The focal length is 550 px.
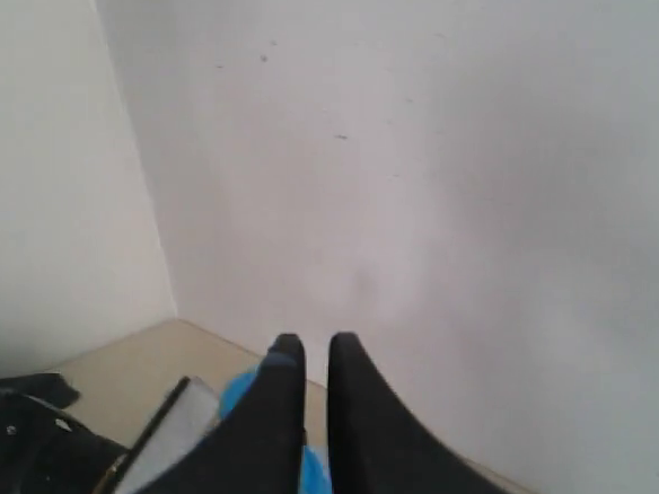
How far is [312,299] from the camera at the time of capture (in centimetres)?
62.8

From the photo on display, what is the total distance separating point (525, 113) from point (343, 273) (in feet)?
0.849

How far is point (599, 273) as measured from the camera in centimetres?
37.8

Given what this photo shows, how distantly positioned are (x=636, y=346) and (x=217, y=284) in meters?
0.532

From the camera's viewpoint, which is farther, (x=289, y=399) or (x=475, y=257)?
(x=475, y=257)

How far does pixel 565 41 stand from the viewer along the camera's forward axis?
33.5cm

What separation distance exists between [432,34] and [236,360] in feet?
1.704

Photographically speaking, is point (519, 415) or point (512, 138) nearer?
point (512, 138)

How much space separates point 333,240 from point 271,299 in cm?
16.1

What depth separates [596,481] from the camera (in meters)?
0.441

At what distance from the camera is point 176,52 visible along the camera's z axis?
24.85 inches

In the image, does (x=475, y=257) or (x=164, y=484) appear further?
(x=475, y=257)

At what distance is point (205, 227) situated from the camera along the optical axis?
2.408 ft

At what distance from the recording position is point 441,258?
473mm

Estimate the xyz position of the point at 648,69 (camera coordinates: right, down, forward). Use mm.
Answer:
(177, -99, 311)

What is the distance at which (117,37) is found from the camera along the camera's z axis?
71.3 cm

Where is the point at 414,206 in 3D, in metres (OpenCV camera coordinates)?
(0.072, -0.034, 0.472)

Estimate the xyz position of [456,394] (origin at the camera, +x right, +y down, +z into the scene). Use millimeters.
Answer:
(116, 135, 521)

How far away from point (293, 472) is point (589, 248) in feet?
1.161

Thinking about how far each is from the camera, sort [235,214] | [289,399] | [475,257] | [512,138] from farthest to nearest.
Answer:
1. [235,214]
2. [475,257]
3. [512,138]
4. [289,399]

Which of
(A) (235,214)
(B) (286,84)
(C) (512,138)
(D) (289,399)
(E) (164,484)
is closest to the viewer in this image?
(E) (164,484)

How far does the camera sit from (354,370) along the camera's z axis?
0.324ft

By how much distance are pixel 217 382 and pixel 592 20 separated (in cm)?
56.7
